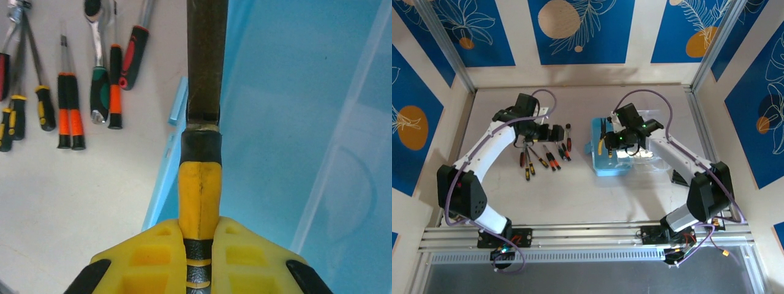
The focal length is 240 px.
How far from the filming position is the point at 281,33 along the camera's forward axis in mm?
213

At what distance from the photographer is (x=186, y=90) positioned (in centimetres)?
17.2

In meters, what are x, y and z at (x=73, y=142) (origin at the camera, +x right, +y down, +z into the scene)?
(-0.144, -0.006, 0.286)

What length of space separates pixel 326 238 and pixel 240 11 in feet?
0.677

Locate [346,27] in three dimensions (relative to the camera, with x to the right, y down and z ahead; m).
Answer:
(0.124, -0.098, 0.195)

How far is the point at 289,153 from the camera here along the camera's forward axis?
0.686ft

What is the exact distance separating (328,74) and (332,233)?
132mm

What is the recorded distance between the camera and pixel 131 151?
10.58 inches

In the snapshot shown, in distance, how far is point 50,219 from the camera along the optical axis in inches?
12.28

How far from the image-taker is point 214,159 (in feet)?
0.257

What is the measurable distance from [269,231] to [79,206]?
0.224 m

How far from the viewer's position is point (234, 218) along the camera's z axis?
8.89 inches

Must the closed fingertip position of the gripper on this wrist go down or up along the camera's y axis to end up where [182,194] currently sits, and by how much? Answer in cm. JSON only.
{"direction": "up", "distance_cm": 1.8}

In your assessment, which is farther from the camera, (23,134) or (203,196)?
(23,134)

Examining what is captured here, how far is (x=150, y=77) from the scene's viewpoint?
0.261m

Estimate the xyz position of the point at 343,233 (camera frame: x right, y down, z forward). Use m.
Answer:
(0.122, 0.070, 0.194)

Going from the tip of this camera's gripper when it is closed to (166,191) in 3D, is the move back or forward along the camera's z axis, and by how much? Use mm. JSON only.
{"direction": "forward", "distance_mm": 89}

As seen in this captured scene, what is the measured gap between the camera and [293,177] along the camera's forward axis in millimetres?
208

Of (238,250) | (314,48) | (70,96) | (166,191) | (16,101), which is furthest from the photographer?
(16,101)

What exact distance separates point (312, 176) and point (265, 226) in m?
0.060

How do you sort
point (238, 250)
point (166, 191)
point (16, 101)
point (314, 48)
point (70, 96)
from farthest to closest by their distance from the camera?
1. point (16, 101)
2. point (70, 96)
3. point (314, 48)
4. point (166, 191)
5. point (238, 250)

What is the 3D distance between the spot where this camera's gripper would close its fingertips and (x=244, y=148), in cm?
14.0

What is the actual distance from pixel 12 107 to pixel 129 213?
0.224 metres

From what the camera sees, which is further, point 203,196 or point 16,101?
point 16,101

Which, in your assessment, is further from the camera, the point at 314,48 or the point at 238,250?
the point at 314,48

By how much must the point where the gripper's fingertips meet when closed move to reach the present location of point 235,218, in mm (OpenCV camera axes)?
(37, 34, 131)

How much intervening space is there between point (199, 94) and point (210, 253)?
0.053 metres
